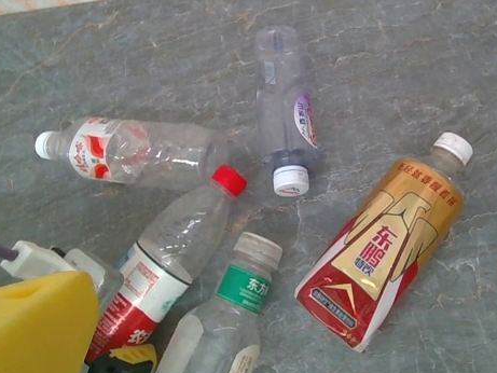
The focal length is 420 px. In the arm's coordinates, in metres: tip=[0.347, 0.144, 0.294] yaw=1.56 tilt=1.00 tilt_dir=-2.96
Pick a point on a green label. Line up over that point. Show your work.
Green label: pixel (244, 288)
Spot straight below the gripper: (406, 349)
Error right in the picture ≈ -0.117 m
Error up in the picture ≈ 0.043 m
Picture right, in the arm's axes = (cos(yaw), sin(yaw)) = (cos(1.56), sin(1.56)) = (0.011, 1.000)
Picture up, in the arm's axes = (-sin(yaw), cos(yaw)) = (-1.000, 0.011)
Move = error right * picture right + error up * picture up = -0.117 * (0.011, 1.000) + 0.043 * (-1.000, 0.011) = (-0.044, -0.117) m
Goal = tip + move = (0.347, 0.144) + (-0.044, -0.117) = (0.303, 0.027) m
Distance to move = sqrt((-0.044)^2 + (-0.117)^2) = 0.125 m
Lined up to begin with (within 0.02 m)? 0.125 >= 0.02, so no
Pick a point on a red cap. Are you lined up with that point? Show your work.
Red cap: pixel (230, 180)
Spot straight below the gripper: (406, 349)
Error right in the picture ≈ -0.141 m
Error up in the picture ≈ 0.140 m
Picture right, in the arm's axes = (cos(yaw), sin(yaw)) = (cos(1.56), sin(1.56)) = (0.011, 1.000)
Picture up, in the arm's axes = (-sin(yaw), cos(yaw)) = (-1.000, 0.011)
Move = error right * picture right + error up * picture up = -0.141 * (0.011, 1.000) + 0.140 * (-1.000, 0.011) = (-0.142, -0.139) m
Goal = tip + move = (0.347, 0.144) + (-0.142, -0.139) = (0.205, 0.005) m
Distance to move = sqrt((-0.142)^2 + (-0.139)^2) = 0.199 m
Lined up (within 0.02 m)? 0.199 >= 0.02, so no
